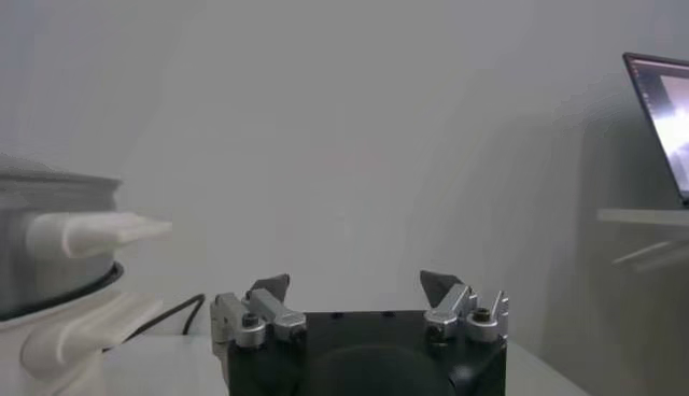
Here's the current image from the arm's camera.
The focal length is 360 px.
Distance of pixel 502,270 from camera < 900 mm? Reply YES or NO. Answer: YES.
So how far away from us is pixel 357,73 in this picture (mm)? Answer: 579 mm.
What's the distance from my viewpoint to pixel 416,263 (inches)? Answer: 23.7 in.
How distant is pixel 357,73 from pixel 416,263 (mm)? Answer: 327 mm.
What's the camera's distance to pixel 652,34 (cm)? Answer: 64.9 cm.
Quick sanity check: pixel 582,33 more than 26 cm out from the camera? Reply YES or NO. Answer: YES.
